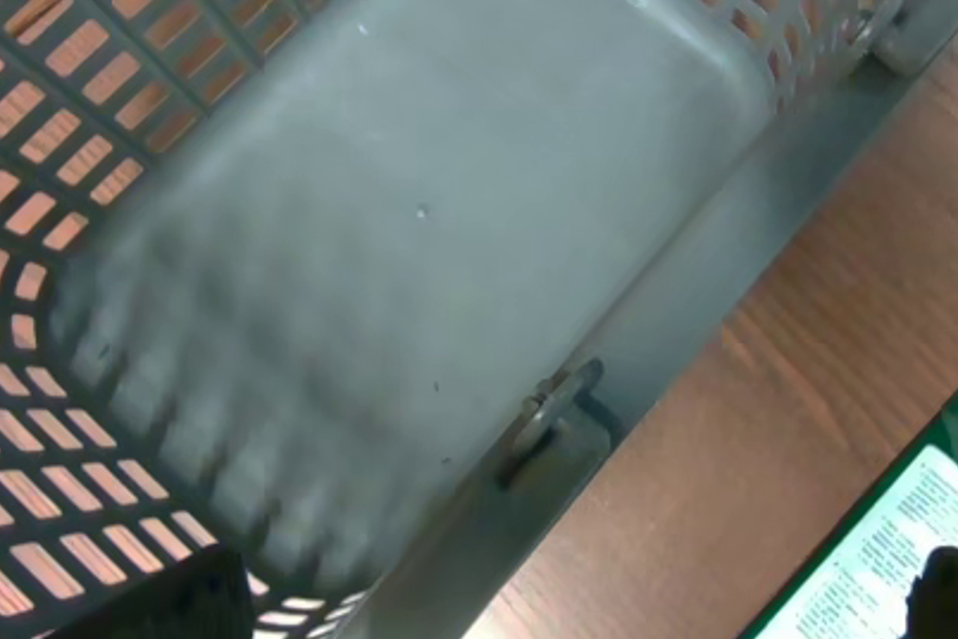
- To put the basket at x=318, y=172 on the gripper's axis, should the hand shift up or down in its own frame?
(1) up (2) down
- (2)
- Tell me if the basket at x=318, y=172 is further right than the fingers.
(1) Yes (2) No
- (2)
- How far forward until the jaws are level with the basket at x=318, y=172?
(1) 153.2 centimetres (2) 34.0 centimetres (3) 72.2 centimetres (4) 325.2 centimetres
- (2)
